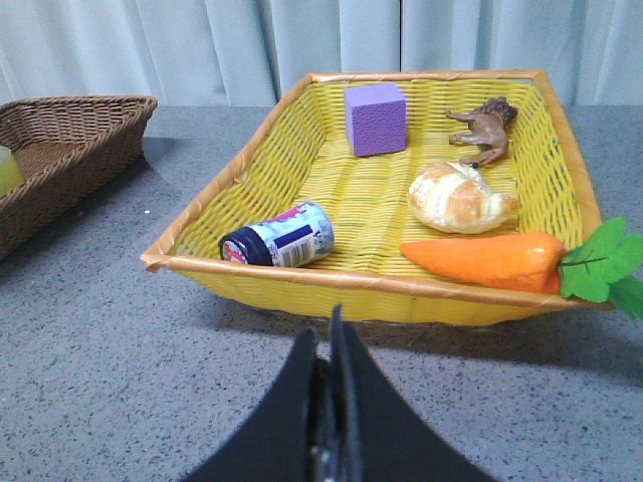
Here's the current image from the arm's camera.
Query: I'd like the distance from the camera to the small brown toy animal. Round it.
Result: That's 0.53 m.
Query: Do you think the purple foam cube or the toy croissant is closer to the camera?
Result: Should be the toy croissant.
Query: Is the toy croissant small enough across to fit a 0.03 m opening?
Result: No
